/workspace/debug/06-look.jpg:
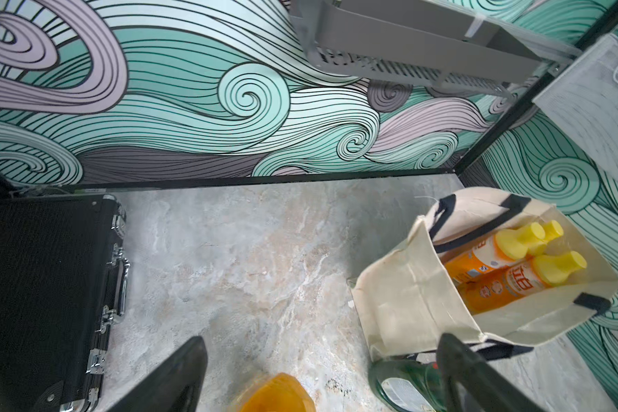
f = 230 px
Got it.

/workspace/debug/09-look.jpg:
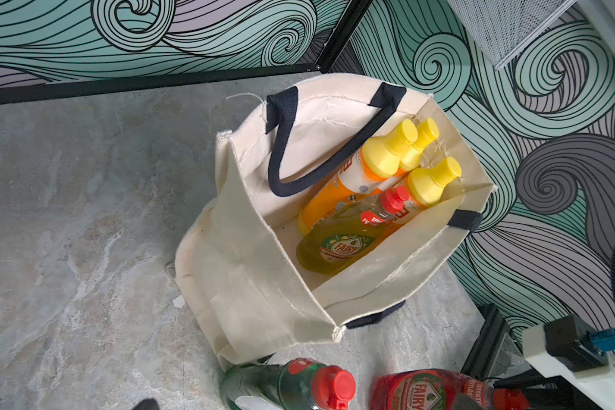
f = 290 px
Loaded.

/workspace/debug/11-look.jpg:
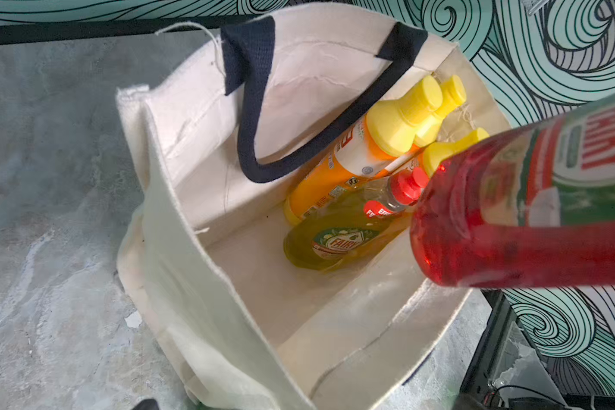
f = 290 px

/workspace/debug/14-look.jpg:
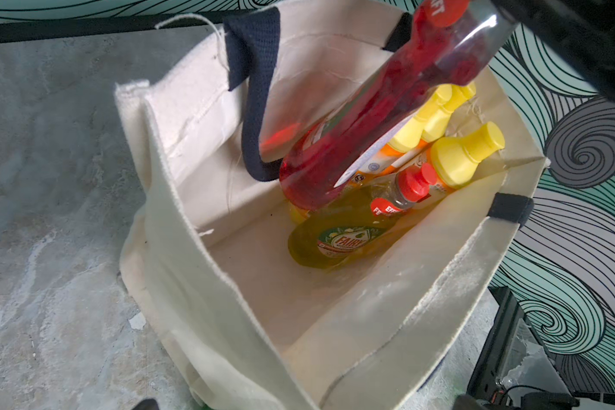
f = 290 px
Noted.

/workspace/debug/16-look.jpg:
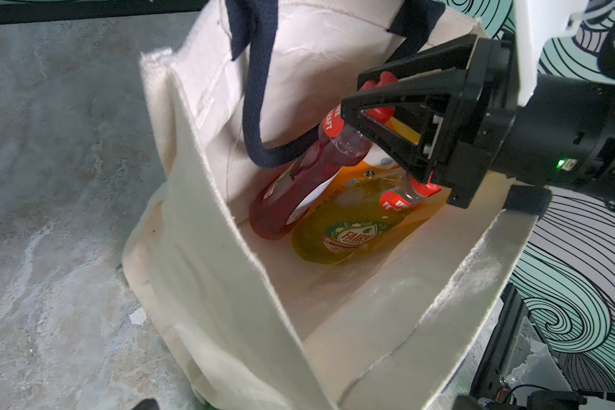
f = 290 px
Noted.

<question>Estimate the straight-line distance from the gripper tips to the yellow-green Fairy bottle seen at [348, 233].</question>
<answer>23.8 centimetres</answer>
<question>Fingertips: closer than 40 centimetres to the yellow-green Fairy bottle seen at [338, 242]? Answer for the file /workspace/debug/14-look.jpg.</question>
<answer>Yes</answer>
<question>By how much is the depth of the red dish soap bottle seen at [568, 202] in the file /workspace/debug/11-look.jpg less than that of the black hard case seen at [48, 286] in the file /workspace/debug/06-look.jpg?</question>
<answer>20.8 centimetres</answer>
